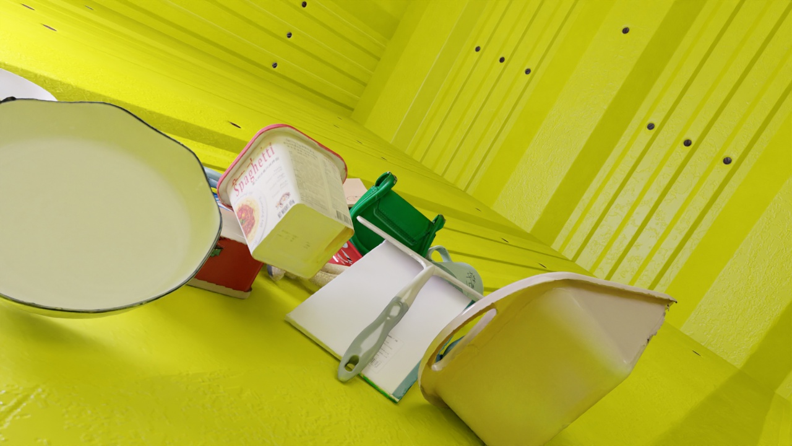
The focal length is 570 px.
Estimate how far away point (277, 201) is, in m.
0.522
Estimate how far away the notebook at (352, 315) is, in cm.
65.8
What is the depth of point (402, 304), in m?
0.613
